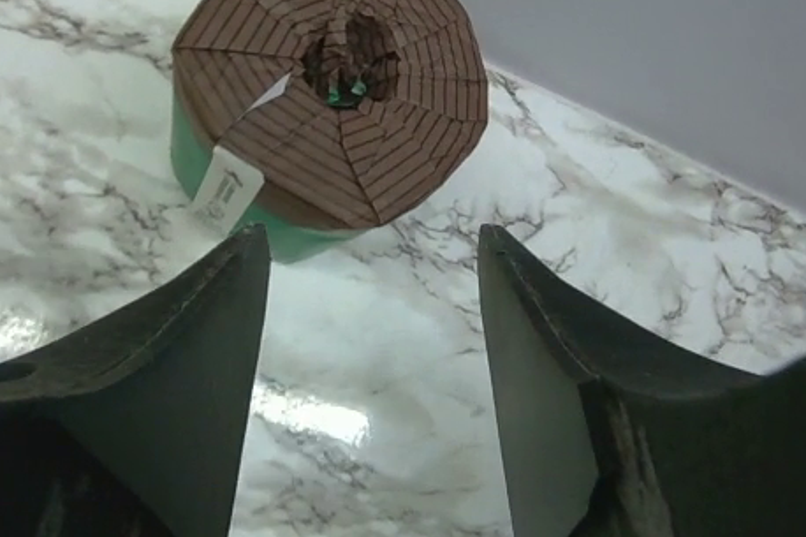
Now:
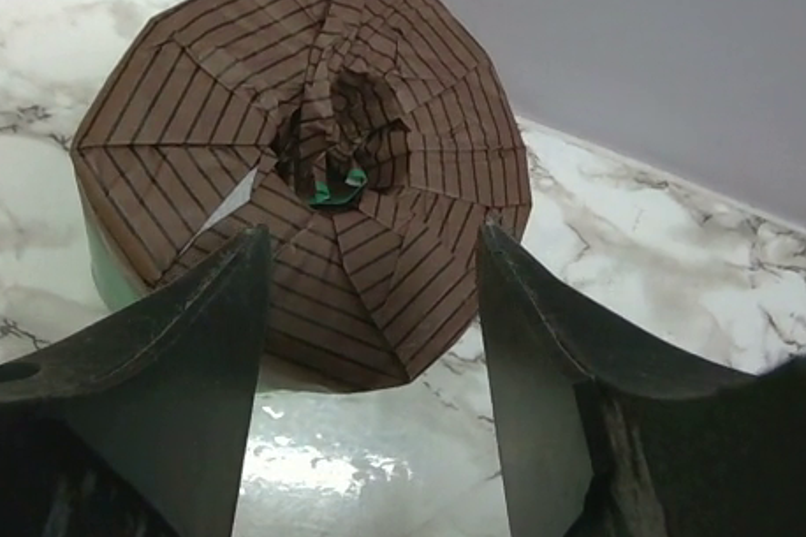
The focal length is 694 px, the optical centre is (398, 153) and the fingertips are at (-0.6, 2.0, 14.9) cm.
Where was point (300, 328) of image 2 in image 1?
[309, 179]
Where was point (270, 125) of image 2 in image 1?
[301, 46]
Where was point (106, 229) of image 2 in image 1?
[189, 100]
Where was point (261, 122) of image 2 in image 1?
[295, 43]
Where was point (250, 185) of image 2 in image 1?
[285, 84]
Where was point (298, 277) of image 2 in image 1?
[311, 147]
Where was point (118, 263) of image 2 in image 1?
[195, 127]
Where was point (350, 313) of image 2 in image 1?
[344, 175]
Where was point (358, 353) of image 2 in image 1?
[346, 202]
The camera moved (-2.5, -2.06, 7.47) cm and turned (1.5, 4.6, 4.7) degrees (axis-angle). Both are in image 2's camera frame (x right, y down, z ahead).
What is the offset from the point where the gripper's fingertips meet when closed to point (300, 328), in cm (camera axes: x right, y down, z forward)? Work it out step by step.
Same point in image 1: (309, 179)
Lens distortion: small
Corrected for the turn = (309, 179) rotated by (-1.5, -4.6, -4.7) degrees = (255, 207)
Shift in y = 207 - 328 = -121 px
Pixels from centre = 207 - 153 = 54 px
Depth = (focal length * move down - pixels from centre * move ahead) / shift = (694 * (-2.06) - 54 * 7.47) / (-121) = (-1429.64 - 403.38) / (-121) = -1833.02 / (-121) = 15.1 cm
Right of the camera = (x - centre x) * depth / focal length = (300 - 398) * 15.1 / 694 = -2.1 cm
Down from the camera = (y - centre y) * depth / focal length = (328 - 153) * 15.1 / 694 = 3.8 cm
Offset = (right, down, depth) - fingertips = (-2.1, 3.8, 15.1) - (-0.6, 2.0, 14.9) = (-1.5, 1.8, 0.2) cm
Would closing now pinch that exact spot? maybe
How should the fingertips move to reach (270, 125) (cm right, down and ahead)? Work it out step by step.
Same point in image 1: (301, 46)
Lens distortion: small
Corrected for the turn = (301, 46) rotated by (-1.5, -4.6, -4.7) degrees = (236, 74)
Shift in y = 74 - 125 = -51 px
Pixels from centre = 74 - 153 = -79 px
Depth = (focal length * move down - pixels from centre * move ahead) / shift = (694 * (-2.06) - (-79) * 7.47) / (-51) = (-1429.64 - (-590.13)) / (-51) = -839.51 / (-51) = 16.5 cm
Right of the camera = (x - centre x) * depth / focal length = (270 - 398) * 16.5 / 694 = -3.0 cm
Down from the camera = (y - centre y) * depth / focal length = (125 - 153) * 16.5 / 694 = -0.7 cm
Offset = (right, down, depth) - fingertips = (-3.0, -0.7, 16.5) - (-0.6, 2.0, 14.9) = (-2.4, -2.7, 1.6) cm
Would closing now pinch that exact spot? no
